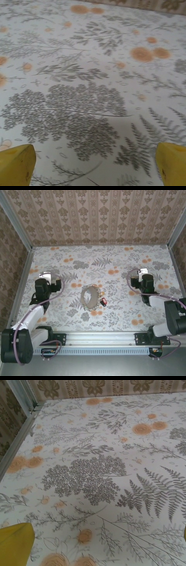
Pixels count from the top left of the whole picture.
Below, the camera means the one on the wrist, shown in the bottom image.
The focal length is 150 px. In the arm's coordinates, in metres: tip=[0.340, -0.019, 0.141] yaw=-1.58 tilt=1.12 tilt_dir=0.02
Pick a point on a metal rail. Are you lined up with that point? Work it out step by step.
Metal rail: pixel (7, 457)
Where the gripper would land if lowered vertically: (115, 560)
Gap right in the image ~ -0.247 m
Gap up in the image ~ 0.223 m
Image right, in the arm's axes = (cos(yaw), sin(yaw)) = (cos(-1.58), sin(-1.58)) = (-0.009, -1.000)
Image up, in the arm's axes = (-sin(yaw), cos(yaw)) = (1.000, -0.009)
Move = gap right * image right + gap up * image up = -0.247 * (-0.009, -1.000) + 0.223 * (1.000, -0.009) = (0.225, 0.245) m
Target = tip + move = (0.340, -0.019) + (0.225, 0.245) = (0.565, 0.226) m
Distance to move = sqrt(0.225**2 + 0.245**2) = 0.333 m
Lined up (within 0.02 m)? 0.333 >= 0.02, so no
